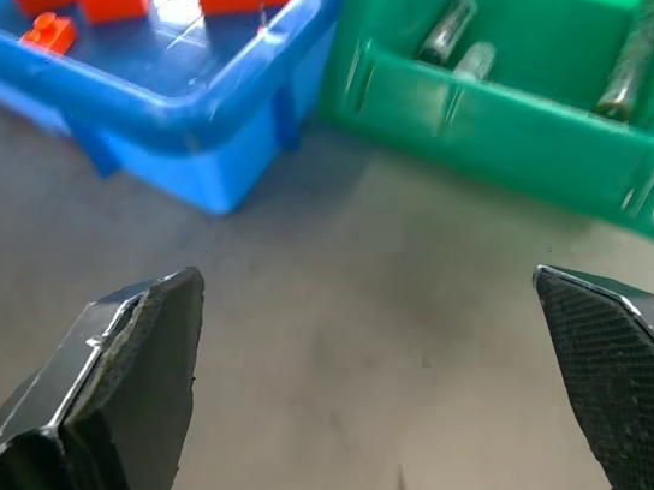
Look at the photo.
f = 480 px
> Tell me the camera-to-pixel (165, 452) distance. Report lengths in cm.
7.5 centimeters, roughly.
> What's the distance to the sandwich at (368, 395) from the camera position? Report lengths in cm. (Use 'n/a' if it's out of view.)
n/a
